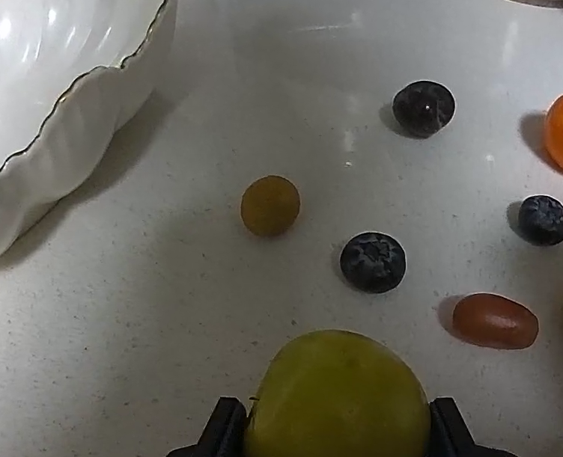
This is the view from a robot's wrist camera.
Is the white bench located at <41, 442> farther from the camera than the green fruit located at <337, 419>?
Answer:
Yes.
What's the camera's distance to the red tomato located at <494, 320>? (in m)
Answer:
0.134 m.
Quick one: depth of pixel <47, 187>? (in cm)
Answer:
16.3 cm.
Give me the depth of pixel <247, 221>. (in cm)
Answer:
17.1 cm.
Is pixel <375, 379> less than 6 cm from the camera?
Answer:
No.
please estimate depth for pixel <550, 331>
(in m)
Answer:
0.141 m.
